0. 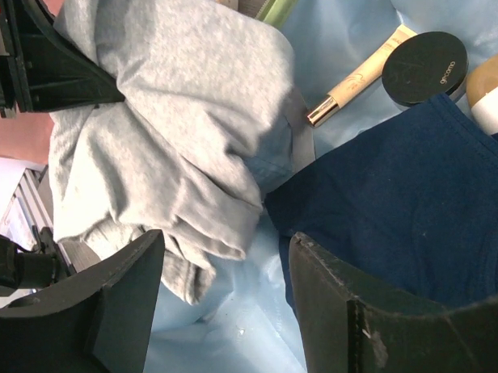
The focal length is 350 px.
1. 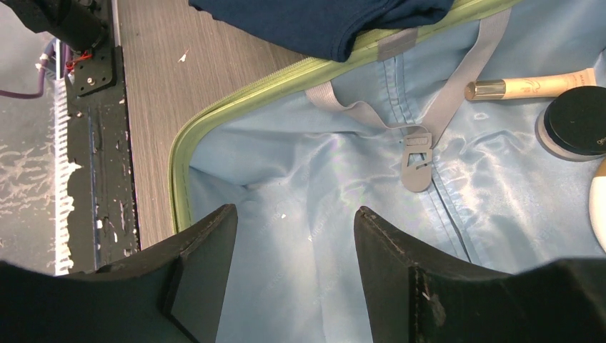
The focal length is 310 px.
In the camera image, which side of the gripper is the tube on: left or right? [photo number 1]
right
